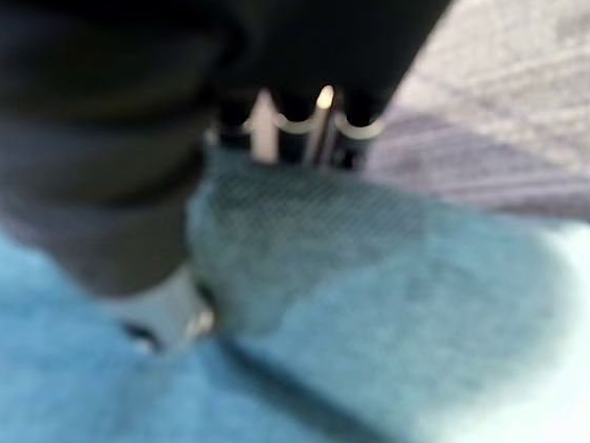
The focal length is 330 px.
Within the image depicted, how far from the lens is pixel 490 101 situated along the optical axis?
1.279 feet

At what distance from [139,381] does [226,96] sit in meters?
0.12

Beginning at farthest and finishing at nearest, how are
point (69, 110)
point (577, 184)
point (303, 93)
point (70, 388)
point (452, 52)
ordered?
point (452, 52)
point (577, 184)
point (70, 388)
point (303, 93)
point (69, 110)

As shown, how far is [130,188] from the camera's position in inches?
2.49

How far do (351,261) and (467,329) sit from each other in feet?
0.18

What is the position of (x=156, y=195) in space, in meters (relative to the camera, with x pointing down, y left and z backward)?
(-0.005, 0.029, -0.068)

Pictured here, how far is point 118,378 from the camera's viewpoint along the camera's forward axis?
0.419 ft

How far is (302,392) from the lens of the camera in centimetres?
13.5

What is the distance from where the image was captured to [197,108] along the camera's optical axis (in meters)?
0.06

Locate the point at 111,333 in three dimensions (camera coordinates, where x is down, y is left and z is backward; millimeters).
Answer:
(49, 81, -137)

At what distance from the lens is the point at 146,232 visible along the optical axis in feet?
0.24

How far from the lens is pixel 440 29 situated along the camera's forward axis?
475mm

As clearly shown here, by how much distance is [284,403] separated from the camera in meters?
0.13

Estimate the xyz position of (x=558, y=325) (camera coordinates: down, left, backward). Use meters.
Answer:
(0.042, -0.105, -0.138)

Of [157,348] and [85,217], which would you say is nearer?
[85,217]

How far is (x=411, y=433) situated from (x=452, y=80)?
1.372 feet

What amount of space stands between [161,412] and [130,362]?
2.5 centimetres

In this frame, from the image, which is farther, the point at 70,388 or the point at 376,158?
the point at 376,158

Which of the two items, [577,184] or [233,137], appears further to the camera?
[577,184]

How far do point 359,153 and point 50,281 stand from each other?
14.6 cm

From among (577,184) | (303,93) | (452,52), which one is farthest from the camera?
(452,52)

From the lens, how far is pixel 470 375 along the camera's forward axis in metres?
0.13

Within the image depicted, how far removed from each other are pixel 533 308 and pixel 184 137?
0.15 metres
